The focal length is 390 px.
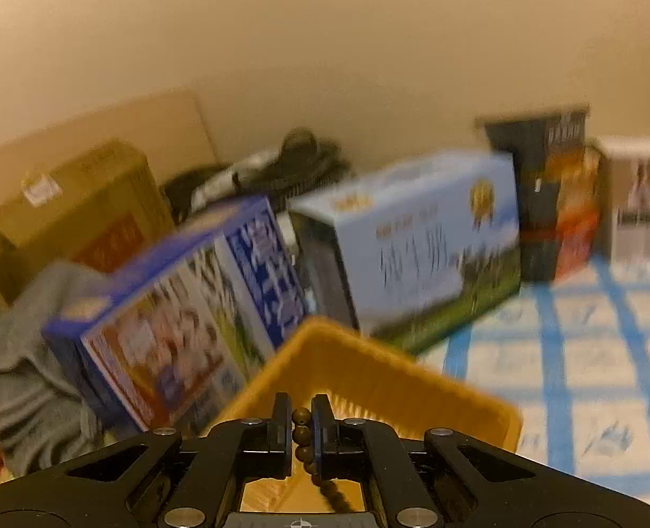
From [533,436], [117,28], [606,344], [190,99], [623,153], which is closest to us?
[533,436]

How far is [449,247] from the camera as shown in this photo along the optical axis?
448mm

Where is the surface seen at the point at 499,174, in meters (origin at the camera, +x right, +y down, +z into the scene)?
(0.221, -0.117, 0.459)

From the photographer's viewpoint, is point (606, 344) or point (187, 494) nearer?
point (187, 494)

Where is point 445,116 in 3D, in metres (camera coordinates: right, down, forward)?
(0.366, -0.450, 1.105)

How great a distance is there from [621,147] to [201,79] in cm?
133.6

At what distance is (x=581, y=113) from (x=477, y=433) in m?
0.467

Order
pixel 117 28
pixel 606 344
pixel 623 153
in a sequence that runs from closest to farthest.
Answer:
pixel 606 344 < pixel 623 153 < pixel 117 28

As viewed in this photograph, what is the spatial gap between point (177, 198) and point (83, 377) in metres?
0.917

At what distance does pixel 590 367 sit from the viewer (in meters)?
0.365

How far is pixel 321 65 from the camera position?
1159 millimetres

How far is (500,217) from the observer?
477 millimetres

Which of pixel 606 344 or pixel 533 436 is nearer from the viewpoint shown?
pixel 533 436

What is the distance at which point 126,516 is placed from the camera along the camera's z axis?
0.048 m

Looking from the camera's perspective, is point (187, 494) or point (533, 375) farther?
point (533, 375)

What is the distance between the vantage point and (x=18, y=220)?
1.904 ft

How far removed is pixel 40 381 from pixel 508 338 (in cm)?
54.6

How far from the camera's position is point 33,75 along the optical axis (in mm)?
800

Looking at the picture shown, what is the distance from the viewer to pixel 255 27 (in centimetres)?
115.3

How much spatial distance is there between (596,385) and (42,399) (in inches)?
23.05

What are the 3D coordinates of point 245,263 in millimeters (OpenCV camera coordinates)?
(-86, -1, 421)

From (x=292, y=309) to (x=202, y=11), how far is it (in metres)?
1.251

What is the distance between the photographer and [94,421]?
328mm
